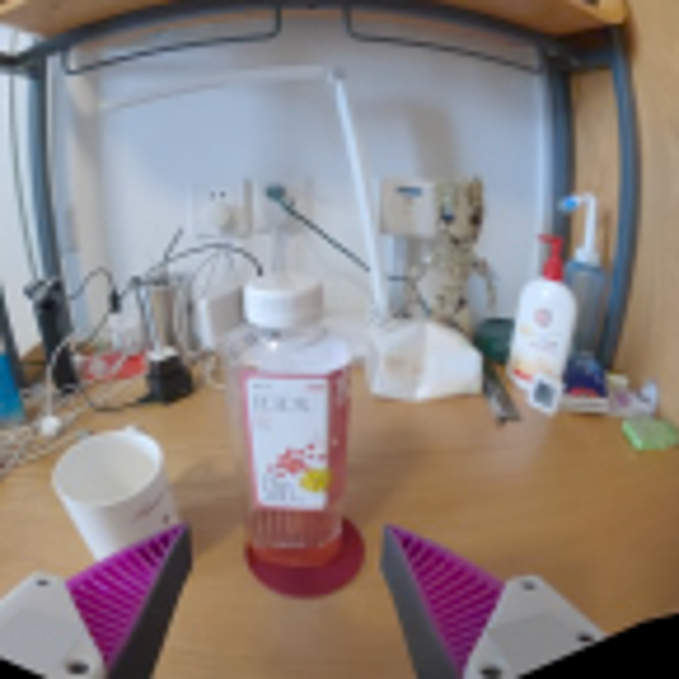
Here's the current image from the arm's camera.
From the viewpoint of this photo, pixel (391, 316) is 599 millimeters away.
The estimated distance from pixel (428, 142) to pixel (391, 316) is 279 millimeters.
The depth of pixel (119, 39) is 432 millimeters.
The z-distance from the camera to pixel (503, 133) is 575 millimeters.
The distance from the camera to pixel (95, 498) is 234 millimeters.
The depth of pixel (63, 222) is 537 millimeters.
